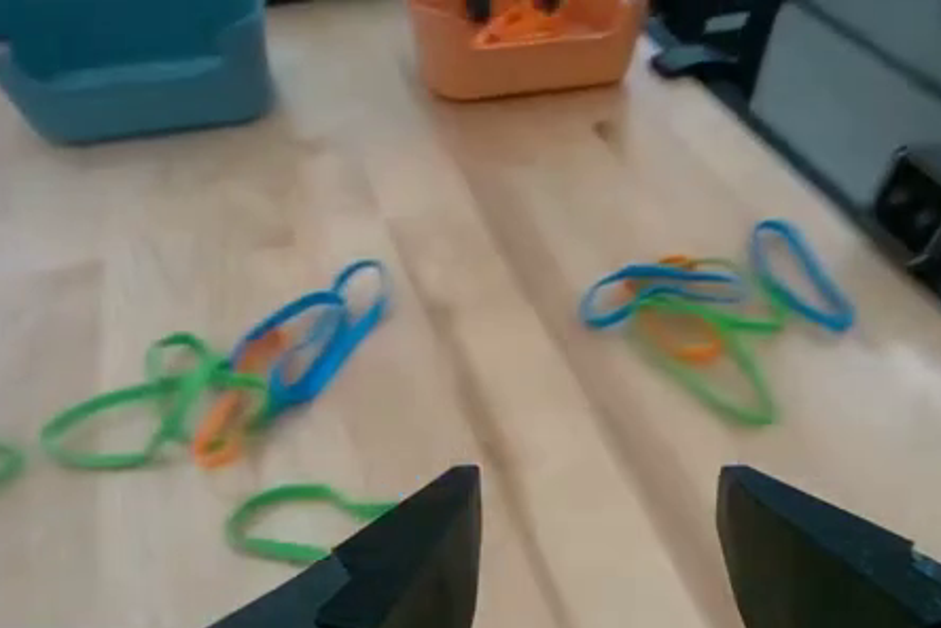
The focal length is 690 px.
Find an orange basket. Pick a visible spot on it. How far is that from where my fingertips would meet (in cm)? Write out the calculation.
Where the fingertips would meet: at (603, 509), depth ~ 11.0 cm
Orange basket: at (537, 51), depth ~ 42.0 cm
Ahead = object depth - fingertip depth = 42.0 - 11.0 = 31.0 cm
Right of the fingertips ~ -1.2 cm
Down from the fingertips ~ -22.6 cm
Distance = sqrt(ahead**2 + right**2 + down**2) = sqrt(31.0**2 + (-1.2)**2 + (-22.6)**2) = 38.4 cm
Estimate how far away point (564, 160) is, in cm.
40.2
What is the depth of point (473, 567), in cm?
9.9
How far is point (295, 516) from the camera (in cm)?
24.9
